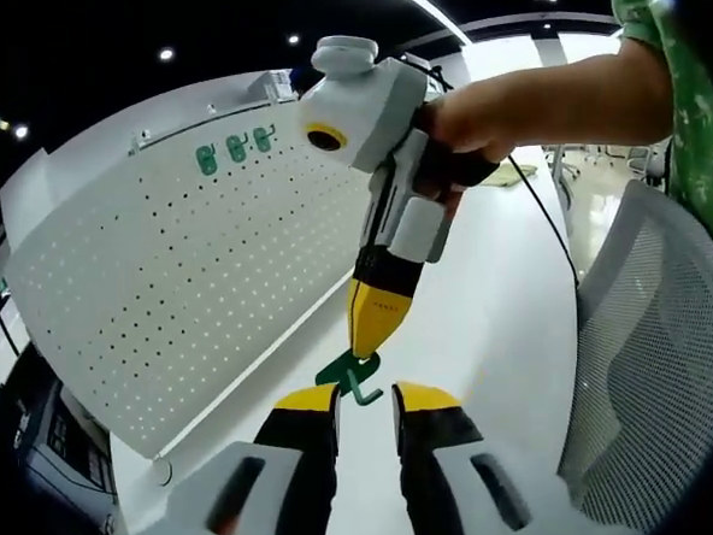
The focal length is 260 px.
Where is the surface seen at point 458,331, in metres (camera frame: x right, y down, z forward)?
(0.132, 0.084, 0.305)

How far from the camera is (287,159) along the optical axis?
40.2cm

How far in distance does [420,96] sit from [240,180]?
31.0cm

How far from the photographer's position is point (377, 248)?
0.430ft

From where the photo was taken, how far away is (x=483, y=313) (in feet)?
1.024

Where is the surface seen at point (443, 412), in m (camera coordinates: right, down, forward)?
(0.031, 0.052, 0.077)

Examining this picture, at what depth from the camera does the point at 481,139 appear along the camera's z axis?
134 millimetres

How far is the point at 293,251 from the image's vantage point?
1.408 feet

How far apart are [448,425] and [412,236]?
0.084m

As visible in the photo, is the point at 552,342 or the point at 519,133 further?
the point at 552,342

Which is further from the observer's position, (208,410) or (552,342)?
(208,410)

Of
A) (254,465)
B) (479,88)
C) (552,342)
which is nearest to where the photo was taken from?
(254,465)

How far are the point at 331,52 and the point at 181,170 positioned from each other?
0.281 m

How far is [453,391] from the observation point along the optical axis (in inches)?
9.26

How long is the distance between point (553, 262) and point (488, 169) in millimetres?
285

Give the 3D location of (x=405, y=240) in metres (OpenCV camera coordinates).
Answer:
(0.023, -0.013, 0.119)

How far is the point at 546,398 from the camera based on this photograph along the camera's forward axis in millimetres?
175

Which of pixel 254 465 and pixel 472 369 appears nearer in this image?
pixel 254 465

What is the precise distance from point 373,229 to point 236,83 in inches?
139.51

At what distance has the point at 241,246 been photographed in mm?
355

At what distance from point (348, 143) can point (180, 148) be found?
0.926 ft

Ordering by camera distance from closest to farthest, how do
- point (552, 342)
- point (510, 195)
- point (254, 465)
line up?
point (254, 465)
point (552, 342)
point (510, 195)

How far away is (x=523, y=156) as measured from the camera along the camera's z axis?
96.2 centimetres
